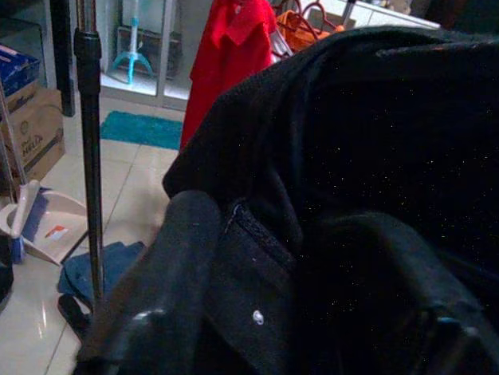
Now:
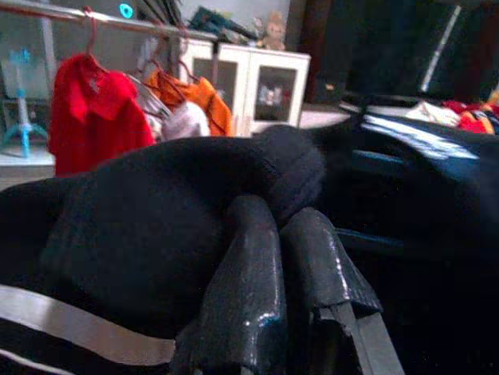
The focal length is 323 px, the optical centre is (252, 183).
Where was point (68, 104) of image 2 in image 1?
[209, 29]
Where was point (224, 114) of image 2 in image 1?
hidden
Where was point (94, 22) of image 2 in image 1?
out of view
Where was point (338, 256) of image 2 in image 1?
on the gripper
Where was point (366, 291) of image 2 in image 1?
on the gripper
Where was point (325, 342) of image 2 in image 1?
on the gripper
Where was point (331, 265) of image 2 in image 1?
on the gripper
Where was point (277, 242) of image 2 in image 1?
on the gripper
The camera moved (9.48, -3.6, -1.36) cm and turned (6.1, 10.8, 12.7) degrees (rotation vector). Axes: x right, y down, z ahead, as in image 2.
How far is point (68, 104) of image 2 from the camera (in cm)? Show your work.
In image 1: (209, 29)
Lens distortion: small
Corrected for the turn = (209, 29) rotated by (-6.1, -10.8, -12.7) degrees = (118, 82)
Shift in x = 118 - 68 = 50 px
Pixels from centre = 118 - 252 = -134 px
Depth = (focal length × move right - pixels from centre × move ahead) / shift = (323 × 9.48 - (-134) × (-1.36)) / 50 = (3062.04 - 182.24) / 50 = 2879.8 / 50 = 57.6 cm
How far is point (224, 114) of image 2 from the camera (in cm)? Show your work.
In image 1: hidden, so can't triangulate
Depth ≈ 71.7 cm
